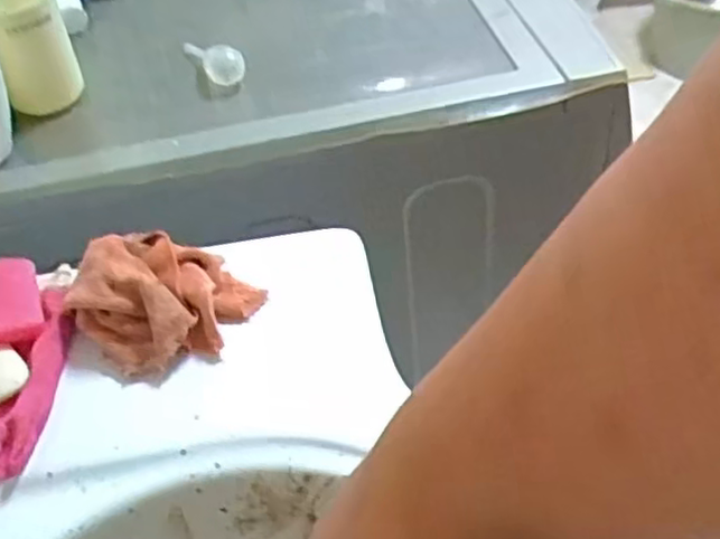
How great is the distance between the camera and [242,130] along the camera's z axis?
0.612 metres

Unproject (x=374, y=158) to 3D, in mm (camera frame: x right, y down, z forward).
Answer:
(12, -89, 629)

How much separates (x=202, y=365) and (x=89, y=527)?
11.0 centimetres

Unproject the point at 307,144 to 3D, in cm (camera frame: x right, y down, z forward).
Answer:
(-4.0, -9.6, 61.1)

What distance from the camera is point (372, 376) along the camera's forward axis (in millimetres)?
482

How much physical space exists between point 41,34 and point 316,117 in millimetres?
231

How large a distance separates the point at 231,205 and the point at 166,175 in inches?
2.40

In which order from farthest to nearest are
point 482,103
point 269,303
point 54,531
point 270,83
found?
point 270,83 > point 482,103 > point 269,303 > point 54,531

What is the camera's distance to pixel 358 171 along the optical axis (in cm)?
64.4

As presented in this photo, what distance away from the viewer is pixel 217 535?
0.449 meters

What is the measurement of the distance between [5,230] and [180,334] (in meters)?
0.243

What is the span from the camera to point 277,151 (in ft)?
2.007

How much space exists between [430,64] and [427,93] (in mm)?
44

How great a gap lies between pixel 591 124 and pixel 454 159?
117 mm

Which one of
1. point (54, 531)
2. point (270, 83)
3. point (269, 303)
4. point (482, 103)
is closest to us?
point (54, 531)

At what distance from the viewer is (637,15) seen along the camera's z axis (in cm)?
237.7

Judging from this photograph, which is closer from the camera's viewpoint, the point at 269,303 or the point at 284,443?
the point at 284,443

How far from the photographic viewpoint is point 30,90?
26.09 inches

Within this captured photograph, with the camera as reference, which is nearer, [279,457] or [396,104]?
[279,457]

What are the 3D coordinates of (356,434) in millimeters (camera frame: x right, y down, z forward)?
(-2, 93, 445)

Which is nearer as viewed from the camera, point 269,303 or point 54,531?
point 54,531

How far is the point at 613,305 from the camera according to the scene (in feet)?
0.641

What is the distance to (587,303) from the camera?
0.205 meters
